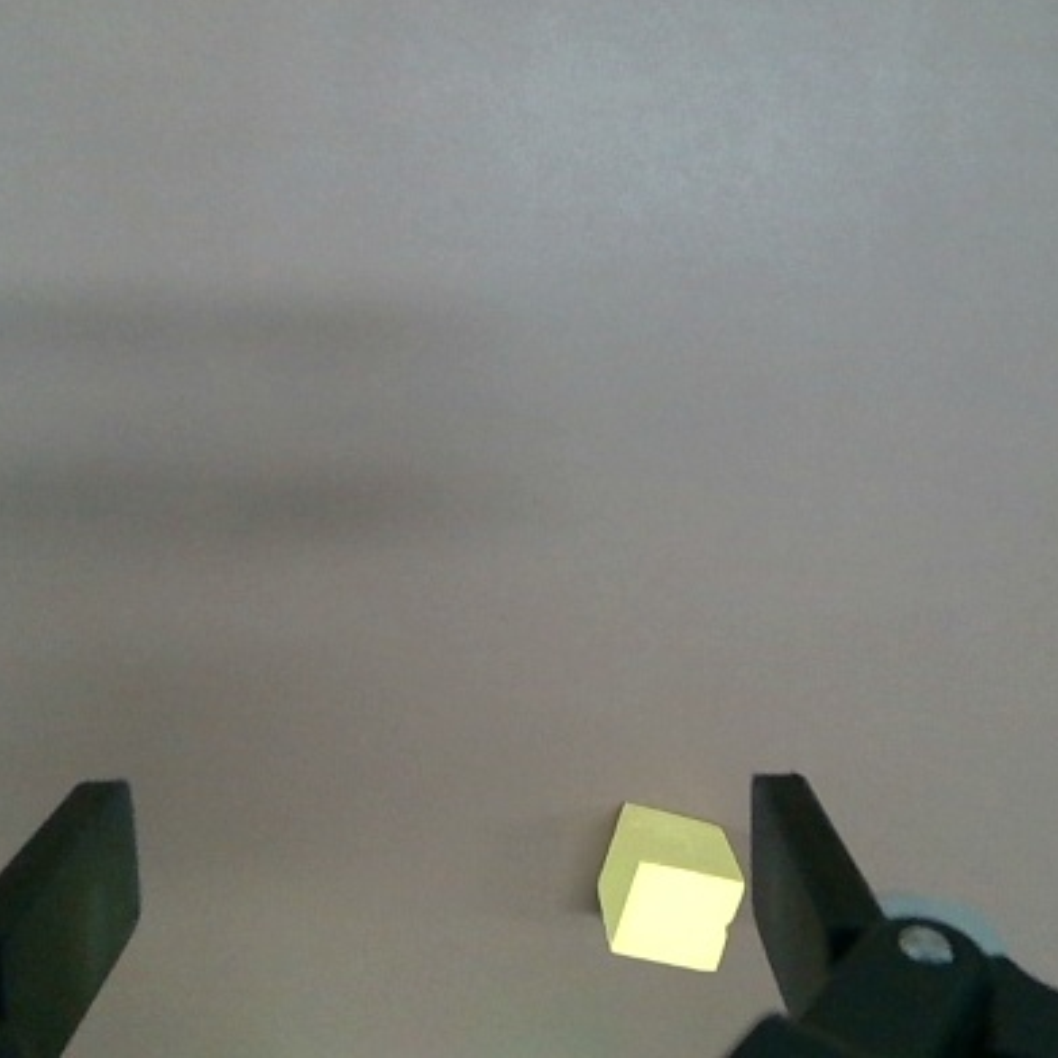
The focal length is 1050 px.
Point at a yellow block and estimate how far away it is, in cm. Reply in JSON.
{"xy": [667, 880], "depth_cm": 57.3}
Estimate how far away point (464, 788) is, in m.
0.619
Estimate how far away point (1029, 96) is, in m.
0.554
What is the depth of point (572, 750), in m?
0.617
